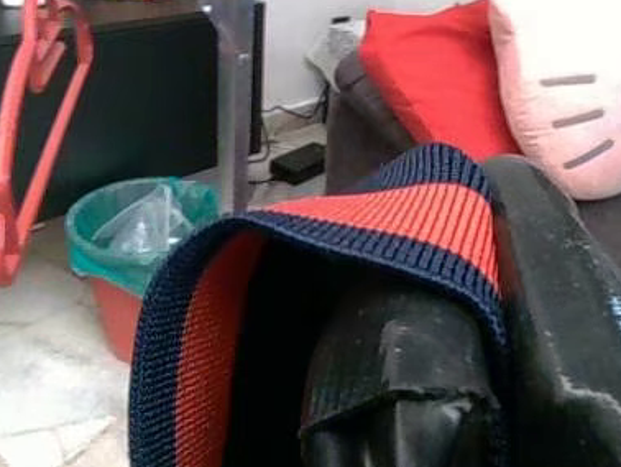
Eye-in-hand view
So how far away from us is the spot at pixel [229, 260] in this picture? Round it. 7 cm
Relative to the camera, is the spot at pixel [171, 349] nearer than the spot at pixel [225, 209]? yes
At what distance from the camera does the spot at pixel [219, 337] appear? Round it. 8 cm
